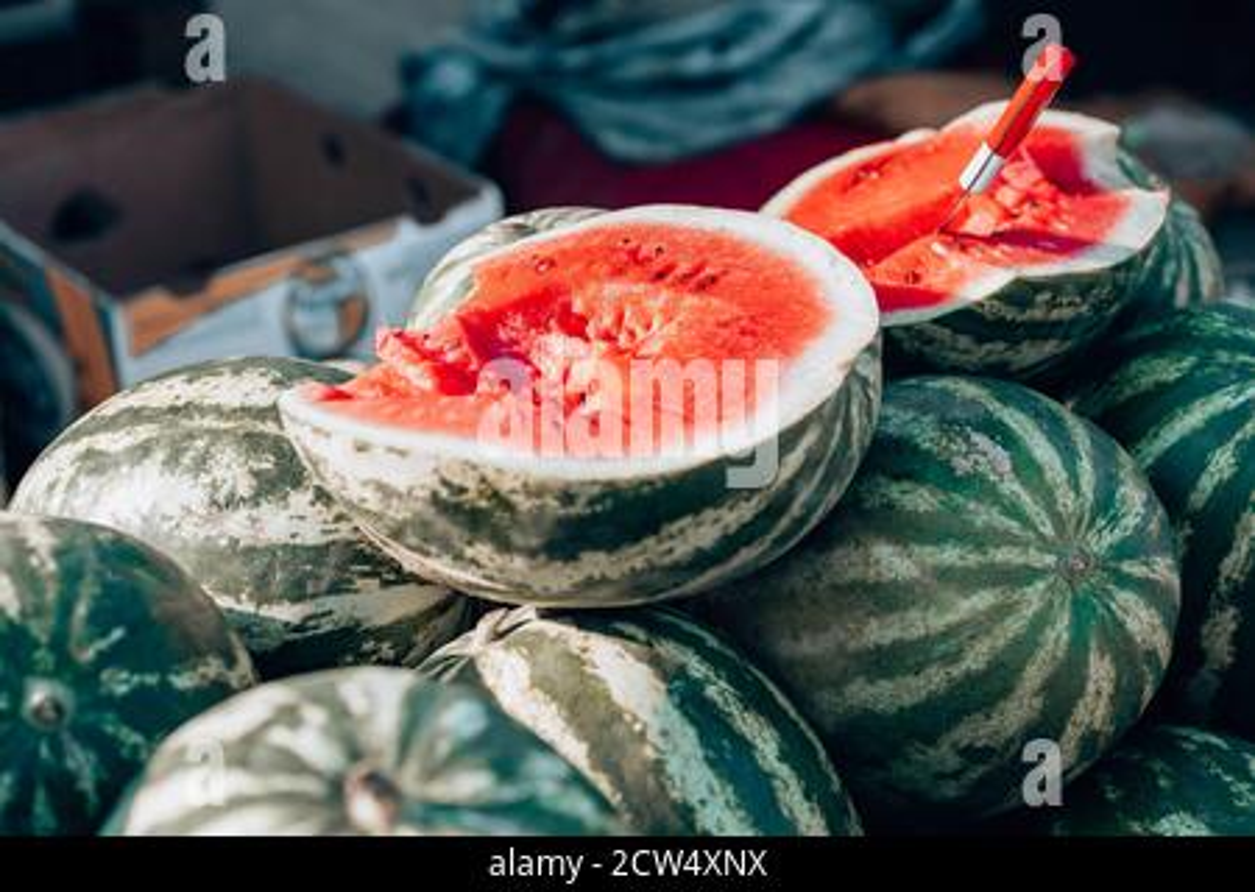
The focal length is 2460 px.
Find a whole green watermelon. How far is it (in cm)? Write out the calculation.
Pixel: (361, 765)
Edges: (149, 765), (612, 809)
Size in pixels = sqrt((612 - 149)**2 + (809 - 765)**2) = 465 px
Physical size ~ 19.7 cm
Depth = focal length * physical size / size in pixels = 2460 * 19.7 / 465 = 104.2 cm
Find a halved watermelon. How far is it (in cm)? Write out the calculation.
Pixel: (606, 408)
Edges: (322, 475), (874, 341)
Size in pixels = sqrt((874 - 322)**2 + (475 - 341)**2) = 568 px
Physical size ~ 27.5 cm
Depth = focal length * physical size / size in pixels = 2460 * 27.5 / 568 = 119.1 cm
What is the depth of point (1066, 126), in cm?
160.4
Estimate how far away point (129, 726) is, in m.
1.127
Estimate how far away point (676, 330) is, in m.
1.233
